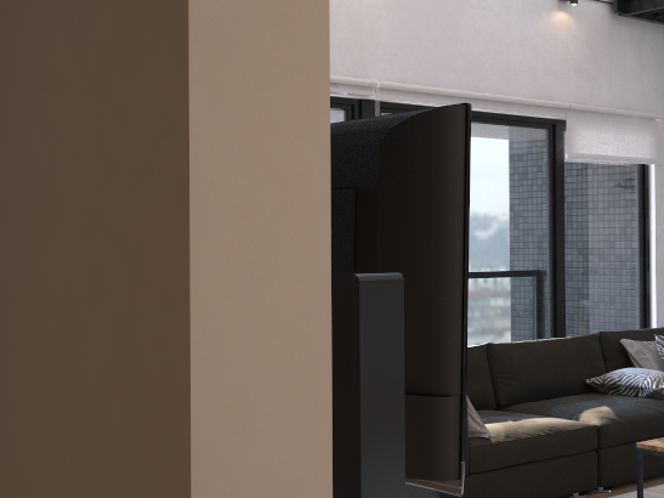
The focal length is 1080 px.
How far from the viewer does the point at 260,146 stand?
31.9 inches

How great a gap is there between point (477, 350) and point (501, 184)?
134cm

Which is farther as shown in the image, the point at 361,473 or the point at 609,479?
the point at 609,479

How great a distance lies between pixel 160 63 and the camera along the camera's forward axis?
2.65ft

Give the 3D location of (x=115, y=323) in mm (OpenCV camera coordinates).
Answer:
(-173, 60, 869)

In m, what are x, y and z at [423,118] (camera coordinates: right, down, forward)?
(0.18, -0.26, 2.10)

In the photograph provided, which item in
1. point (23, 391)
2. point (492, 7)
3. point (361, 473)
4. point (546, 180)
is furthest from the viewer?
point (546, 180)

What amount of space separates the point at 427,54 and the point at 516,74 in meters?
0.75

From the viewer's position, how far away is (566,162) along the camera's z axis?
7.10m

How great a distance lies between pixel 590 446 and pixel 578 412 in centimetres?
32

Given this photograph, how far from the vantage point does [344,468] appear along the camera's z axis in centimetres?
136

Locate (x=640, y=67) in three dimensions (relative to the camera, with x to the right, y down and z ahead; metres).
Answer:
(2.16, -1.27, 7.45)

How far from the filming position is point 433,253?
6.84 ft

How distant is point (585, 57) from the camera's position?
710 centimetres

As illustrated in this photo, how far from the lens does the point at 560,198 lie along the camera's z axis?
23.0 feet

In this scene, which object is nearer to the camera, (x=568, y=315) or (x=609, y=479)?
(x=609, y=479)

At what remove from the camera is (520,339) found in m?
6.83

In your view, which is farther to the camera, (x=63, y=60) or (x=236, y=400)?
(x=63, y=60)

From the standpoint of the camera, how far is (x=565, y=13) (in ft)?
22.9

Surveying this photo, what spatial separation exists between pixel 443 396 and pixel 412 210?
365mm

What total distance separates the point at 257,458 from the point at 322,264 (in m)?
0.16

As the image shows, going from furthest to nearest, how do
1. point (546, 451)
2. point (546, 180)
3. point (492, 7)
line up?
point (546, 180) > point (492, 7) > point (546, 451)

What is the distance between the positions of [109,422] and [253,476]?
0.47ft
